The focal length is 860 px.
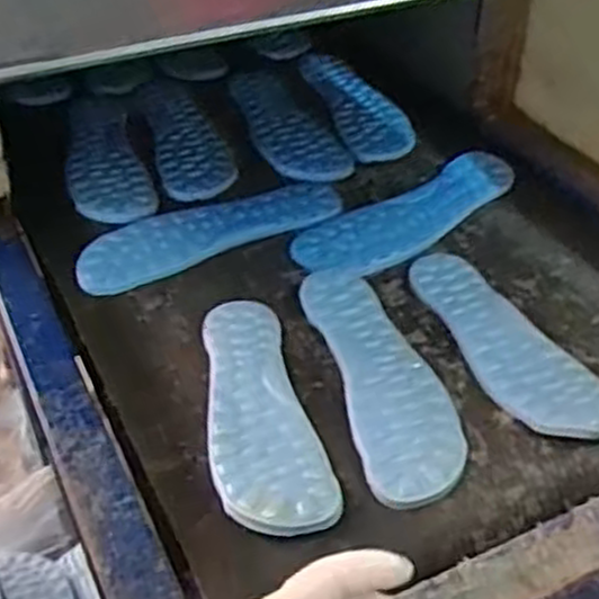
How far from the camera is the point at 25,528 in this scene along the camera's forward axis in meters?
1.070

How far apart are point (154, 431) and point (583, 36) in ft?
2.780

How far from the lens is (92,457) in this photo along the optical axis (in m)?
0.601

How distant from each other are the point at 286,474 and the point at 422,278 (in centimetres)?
24.7

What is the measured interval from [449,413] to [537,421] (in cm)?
6.3

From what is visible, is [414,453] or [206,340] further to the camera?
[206,340]

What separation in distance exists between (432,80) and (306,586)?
79.7 centimetres

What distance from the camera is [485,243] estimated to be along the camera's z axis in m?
0.804

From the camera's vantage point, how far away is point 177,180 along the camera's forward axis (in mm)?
876

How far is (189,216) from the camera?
820 millimetres

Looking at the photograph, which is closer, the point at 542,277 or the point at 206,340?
the point at 206,340

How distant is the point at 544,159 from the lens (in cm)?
87.8

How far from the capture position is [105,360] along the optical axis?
68.8 cm

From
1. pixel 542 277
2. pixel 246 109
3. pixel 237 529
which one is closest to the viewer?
pixel 237 529

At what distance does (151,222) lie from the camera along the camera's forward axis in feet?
2.681

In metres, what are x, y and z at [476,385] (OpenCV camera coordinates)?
(0.137, 0.067, 0.666)

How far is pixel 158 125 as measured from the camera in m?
0.950

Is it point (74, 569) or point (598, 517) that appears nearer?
point (598, 517)

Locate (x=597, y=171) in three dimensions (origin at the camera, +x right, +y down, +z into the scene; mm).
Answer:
(294, -126, 851)

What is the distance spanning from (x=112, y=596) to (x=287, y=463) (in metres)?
0.143

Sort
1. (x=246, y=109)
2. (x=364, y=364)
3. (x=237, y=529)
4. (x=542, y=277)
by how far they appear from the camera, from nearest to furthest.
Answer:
1. (x=237, y=529)
2. (x=364, y=364)
3. (x=542, y=277)
4. (x=246, y=109)

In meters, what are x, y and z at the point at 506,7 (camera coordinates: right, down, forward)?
(0.218, -0.308, 0.906)

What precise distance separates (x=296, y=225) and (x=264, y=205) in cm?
4.4
